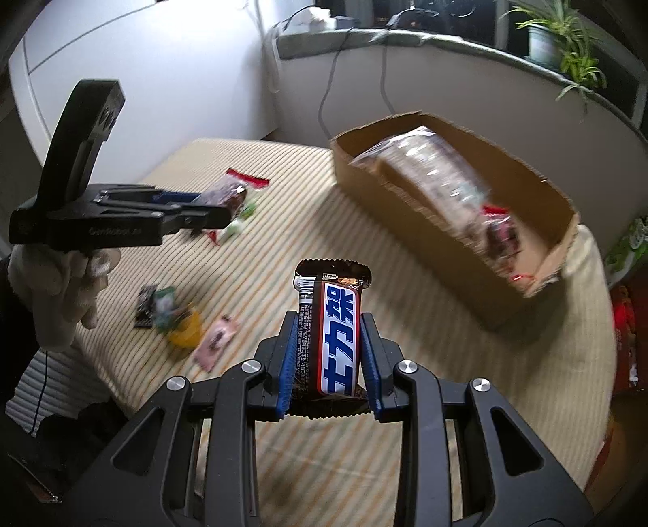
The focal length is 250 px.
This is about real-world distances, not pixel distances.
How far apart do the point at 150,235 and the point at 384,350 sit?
0.127 metres

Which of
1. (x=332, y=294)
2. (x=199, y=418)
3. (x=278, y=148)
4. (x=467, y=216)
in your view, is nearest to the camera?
(x=199, y=418)

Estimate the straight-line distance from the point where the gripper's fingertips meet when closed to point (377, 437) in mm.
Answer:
92

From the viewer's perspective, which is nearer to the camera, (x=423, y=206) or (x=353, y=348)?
(x=353, y=348)

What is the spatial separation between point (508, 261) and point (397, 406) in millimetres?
178

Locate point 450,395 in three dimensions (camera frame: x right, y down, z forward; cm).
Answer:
(4.1, 4.6, 6.6)

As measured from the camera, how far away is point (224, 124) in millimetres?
577

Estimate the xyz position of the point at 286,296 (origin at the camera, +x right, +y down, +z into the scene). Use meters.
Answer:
(-0.034, 0.035, 0.215)

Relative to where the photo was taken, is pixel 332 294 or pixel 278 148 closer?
pixel 332 294

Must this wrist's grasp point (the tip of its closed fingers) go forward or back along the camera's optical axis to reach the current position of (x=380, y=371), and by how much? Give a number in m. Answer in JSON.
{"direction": "back", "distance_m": 0.053}

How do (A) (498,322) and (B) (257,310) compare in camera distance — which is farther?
(B) (257,310)

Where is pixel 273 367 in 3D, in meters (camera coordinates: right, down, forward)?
(-0.017, 0.038, 0.077)

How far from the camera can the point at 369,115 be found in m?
0.571

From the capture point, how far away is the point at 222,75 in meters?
0.487

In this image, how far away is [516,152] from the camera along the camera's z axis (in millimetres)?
430

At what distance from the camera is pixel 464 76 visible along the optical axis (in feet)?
1.232

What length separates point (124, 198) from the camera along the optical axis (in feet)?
0.480

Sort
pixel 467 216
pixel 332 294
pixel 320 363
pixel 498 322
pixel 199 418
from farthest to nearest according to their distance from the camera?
pixel 467 216 → pixel 498 322 → pixel 332 294 → pixel 320 363 → pixel 199 418

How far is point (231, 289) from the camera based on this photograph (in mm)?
223

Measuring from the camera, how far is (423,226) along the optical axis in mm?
187

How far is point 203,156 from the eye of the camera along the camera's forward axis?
0.415 meters

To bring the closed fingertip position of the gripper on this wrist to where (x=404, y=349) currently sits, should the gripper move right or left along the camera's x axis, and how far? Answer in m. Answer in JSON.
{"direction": "right", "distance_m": 0.058}

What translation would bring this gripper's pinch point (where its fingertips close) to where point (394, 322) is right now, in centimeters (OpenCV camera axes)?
(5.3, 1.6, 5.9)

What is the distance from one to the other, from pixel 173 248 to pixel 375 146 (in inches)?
10.08

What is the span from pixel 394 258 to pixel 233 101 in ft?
2.065

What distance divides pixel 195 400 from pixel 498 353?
8.12 inches

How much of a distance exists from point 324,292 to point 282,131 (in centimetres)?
78.2
